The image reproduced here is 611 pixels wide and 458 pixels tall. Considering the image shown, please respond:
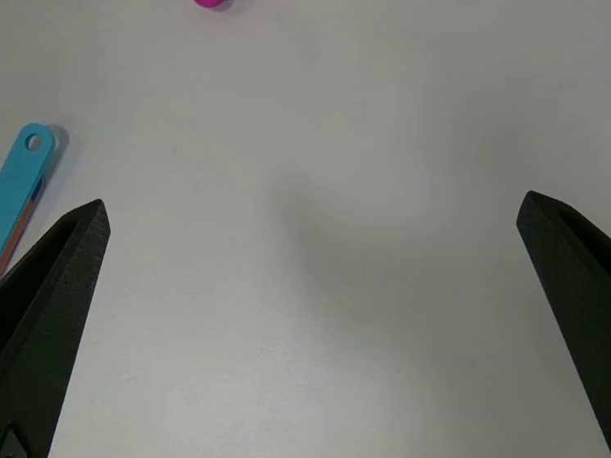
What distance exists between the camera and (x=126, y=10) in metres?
0.279

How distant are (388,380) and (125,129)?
0.583 ft

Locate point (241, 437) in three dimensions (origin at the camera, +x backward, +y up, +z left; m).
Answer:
(-0.241, -0.095, 0.030)

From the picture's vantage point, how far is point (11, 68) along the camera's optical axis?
0.919 feet

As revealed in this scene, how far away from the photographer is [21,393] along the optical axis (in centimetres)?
7.8

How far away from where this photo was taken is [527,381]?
23.4 centimetres

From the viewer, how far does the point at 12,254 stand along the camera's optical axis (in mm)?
264

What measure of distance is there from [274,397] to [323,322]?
40mm

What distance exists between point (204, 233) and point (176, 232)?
0.014m

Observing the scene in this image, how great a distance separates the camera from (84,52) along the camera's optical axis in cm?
27.7

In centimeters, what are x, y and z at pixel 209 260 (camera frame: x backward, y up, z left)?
(-25.4, -1.5, 4.6)

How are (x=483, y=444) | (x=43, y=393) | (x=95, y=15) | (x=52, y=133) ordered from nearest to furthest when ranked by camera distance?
(x=43, y=393)
(x=483, y=444)
(x=52, y=133)
(x=95, y=15)

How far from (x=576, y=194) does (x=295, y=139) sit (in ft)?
0.424

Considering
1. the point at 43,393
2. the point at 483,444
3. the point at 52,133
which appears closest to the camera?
the point at 43,393

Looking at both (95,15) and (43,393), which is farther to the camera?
(95,15)

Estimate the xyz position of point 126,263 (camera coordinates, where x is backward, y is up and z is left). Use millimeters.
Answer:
(-258, -17, 89)

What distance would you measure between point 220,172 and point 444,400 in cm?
14.7

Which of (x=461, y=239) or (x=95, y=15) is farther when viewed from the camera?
(x=95, y=15)

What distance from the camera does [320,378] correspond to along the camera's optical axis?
241 millimetres

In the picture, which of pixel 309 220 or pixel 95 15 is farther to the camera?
pixel 95 15

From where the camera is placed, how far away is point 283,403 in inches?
9.50

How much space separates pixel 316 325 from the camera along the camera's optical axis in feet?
0.805

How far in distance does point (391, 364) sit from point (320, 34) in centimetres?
16.2
